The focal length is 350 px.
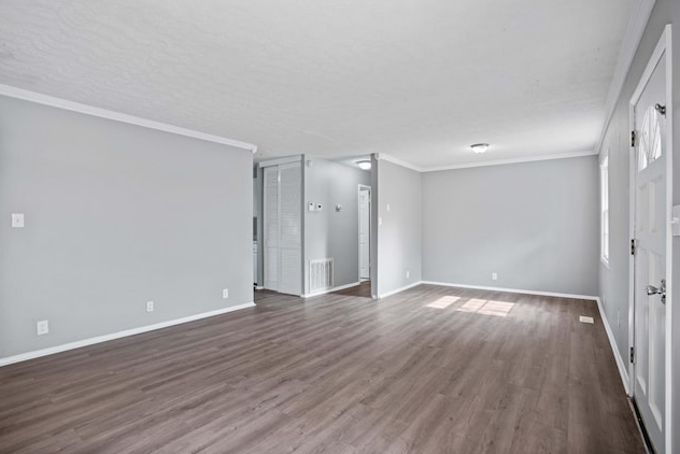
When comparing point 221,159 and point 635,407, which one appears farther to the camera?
point 221,159

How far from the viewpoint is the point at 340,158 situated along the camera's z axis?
6596 mm

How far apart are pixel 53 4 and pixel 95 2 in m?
0.26

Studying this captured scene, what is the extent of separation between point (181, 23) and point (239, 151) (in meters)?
3.17

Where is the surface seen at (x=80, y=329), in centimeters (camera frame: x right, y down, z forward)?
(-271, 107, 366)

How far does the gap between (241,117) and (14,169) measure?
2.16m

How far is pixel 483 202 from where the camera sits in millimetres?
6827

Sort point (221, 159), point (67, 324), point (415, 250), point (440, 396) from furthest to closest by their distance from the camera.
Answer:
1. point (415, 250)
2. point (221, 159)
3. point (67, 324)
4. point (440, 396)

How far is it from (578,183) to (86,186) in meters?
7.06

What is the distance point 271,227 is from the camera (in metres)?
6.77

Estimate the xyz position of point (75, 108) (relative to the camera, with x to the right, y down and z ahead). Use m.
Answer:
(-2.70, -1.22, 3.59)

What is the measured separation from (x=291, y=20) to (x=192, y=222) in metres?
3.25

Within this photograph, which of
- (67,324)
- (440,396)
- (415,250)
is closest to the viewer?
(440,396)

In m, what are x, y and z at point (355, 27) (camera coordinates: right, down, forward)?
(0.10, -1.26, 2.21)

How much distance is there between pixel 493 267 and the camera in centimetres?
674

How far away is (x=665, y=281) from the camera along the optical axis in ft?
5.37

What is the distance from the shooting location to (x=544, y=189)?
620 cm

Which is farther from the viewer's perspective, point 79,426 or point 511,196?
point 511,196

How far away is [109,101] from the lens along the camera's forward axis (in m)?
3.53

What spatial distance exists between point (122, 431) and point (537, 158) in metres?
6.80

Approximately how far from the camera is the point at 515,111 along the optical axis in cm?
382

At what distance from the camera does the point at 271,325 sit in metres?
4.48

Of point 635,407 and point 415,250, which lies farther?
point 415,250
